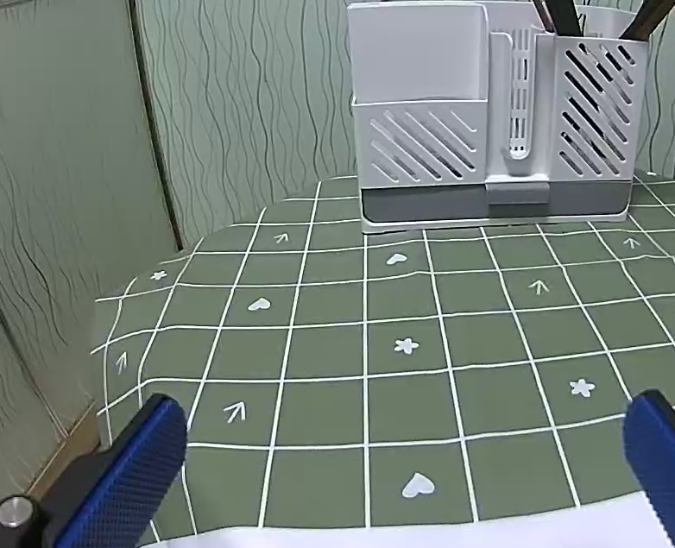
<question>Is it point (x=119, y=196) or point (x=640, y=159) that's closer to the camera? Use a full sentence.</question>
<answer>Of point (x=119, y=196) and point (x=640, y=159), the camera is closer to point (x=640, y=159).</answer>
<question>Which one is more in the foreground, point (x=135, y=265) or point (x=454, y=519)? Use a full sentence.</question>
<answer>Looking at point (x=135, y=265) and point (x=454, y=519), the camera sits closer to point (x=454, y=519).</answer>
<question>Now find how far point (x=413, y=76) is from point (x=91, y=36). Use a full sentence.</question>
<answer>The direct distance between point (x=91, y=36) and point (x=413, y=76) works out to 619 millimeters.</answer>
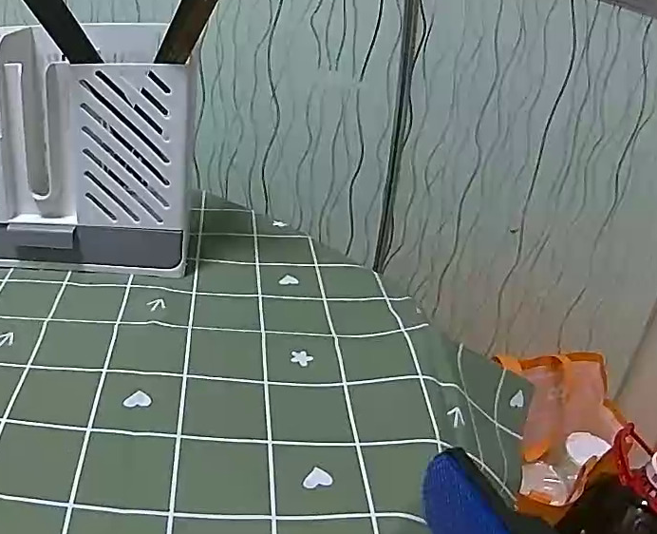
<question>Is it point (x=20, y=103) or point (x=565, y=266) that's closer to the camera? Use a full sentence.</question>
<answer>Of point (x=20, y=103) and point (x=565, y=266), the camera is closer to point (x=20, y=103).</answer>
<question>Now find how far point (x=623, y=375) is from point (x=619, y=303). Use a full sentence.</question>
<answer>The direct distance between point (x=619, y=303) and point (x=623, y=375) works out to 131 millimeters.</answer>
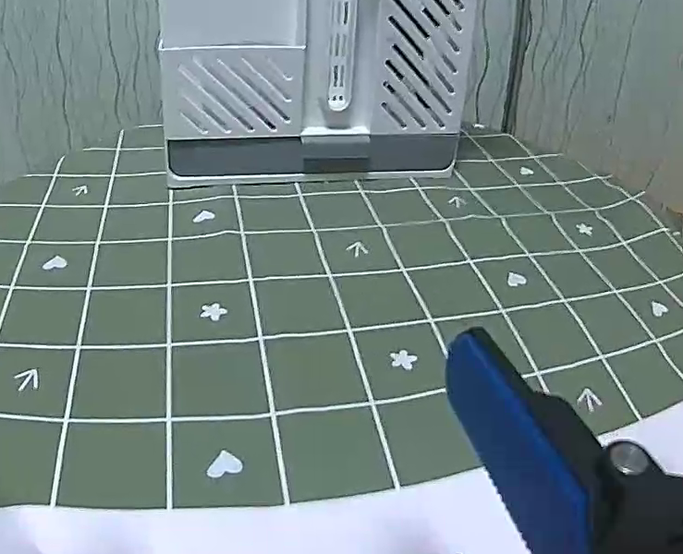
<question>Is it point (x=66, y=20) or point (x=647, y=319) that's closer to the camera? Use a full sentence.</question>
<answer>Of point (x=66, y=20) and point (x=647, y=319), the camera is closer to point (x=647, y=319).</answer>
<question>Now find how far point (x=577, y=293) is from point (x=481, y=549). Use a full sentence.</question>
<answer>The direct distance between point (x=481, y=549) and point (x=577, y=293) works out to 199 millimeters.</answer>
